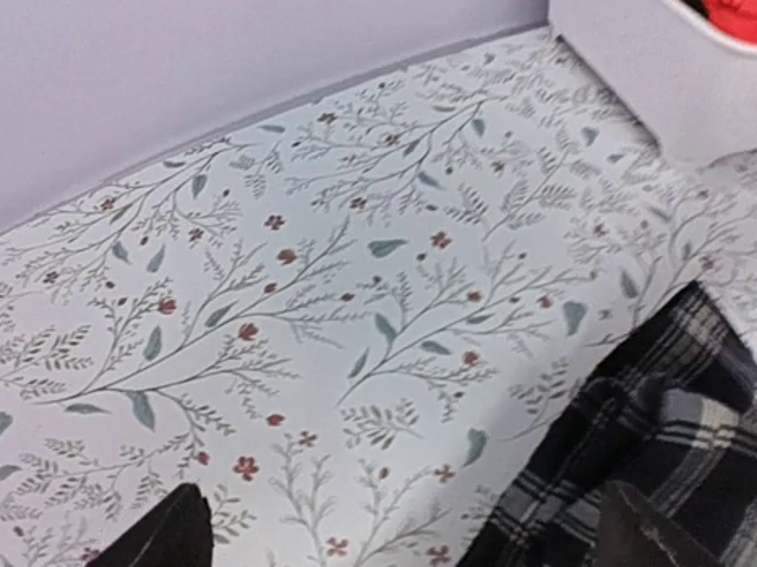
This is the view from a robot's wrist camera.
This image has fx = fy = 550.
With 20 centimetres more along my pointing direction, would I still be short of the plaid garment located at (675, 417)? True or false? false
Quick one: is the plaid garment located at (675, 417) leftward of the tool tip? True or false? false
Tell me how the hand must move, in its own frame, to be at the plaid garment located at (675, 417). 12.3 centimetres right; 8.1 centimetres down; 10.2 centimetres forward
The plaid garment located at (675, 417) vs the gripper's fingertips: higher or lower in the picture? higher
